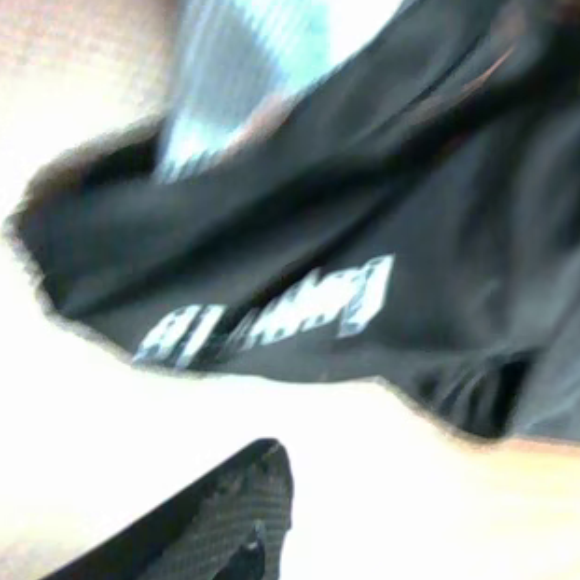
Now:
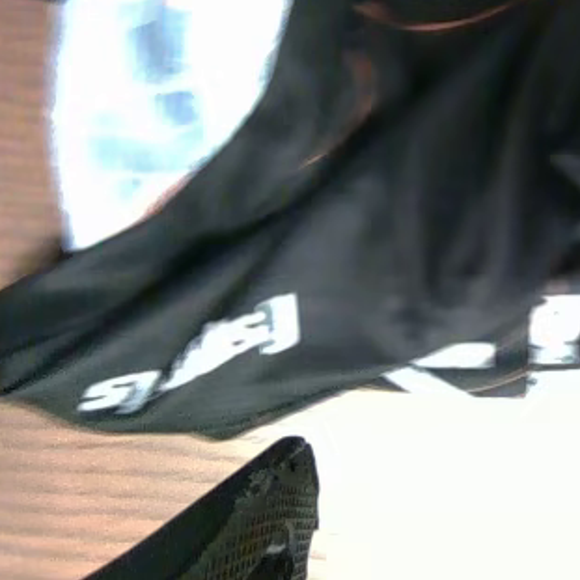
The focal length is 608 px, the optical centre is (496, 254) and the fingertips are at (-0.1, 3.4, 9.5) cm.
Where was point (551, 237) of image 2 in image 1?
out of view
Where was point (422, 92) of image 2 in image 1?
[557, 82]
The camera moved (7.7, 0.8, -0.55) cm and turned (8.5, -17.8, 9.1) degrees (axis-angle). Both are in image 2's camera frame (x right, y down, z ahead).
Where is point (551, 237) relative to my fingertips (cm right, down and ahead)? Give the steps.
In image 1: out of view, so can't triangulate
Depth ≈ 16.9 cm
Right of the camera = (x − centre x) × depth ÷ focal length = (551 − 496) × 16.9 ÷ 608 = 1.5 cm
Down from the camera = (y − centre y) × depth ÷ focal length = (237 − 254) × 16.9 ÷ 608 = -0.5 cm
From the fingertips = (right, down, depth) − fingertips = (1.5, -0.5, 16.9) − (-0.1, 3.4, 9.5) = (1.6, -3.9, 7.4) cm
Would closing now pinch that exact spot? no
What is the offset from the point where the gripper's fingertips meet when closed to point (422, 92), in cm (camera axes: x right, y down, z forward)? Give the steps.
In image 1: (557, 82)
Lens distortion: small
With the camera's turn undone = (557, 82) rotated by (-8.5, 17.8, -9.1) degrees = (731, 144)
Shift in x = 731 − 422 = 309 px
Pixels from centre = 731 − 496 = 235 px
Depth = (focal length × move right − pixels from centre × move ahead) ÷ shift = (608 × 7.7 − 235 × (-0.55)) ÷ 309 = (4681.6 − (-129.25)) ÷ 309 = 4810.85 ÷ 309 = 15.6 cm
Right of the camera = (x − centre x) × depth ÷ focal length = (422 − 496) × 15.6 ÷ 608 = -1.9 cm
Down from the camera = (y − centre y) × depth ÷ focal length = (92 − 254) × 15.6 ÷ 608 = -4.2 cm
From the fingertips = (right, down, depth) − fingertips = (-1.9, -4.2, 15.6) − (-0.1, 3.4, 9.5) = (-1.8, -7.6, 6.1) cm
Would closing now pinch that exact spot? no
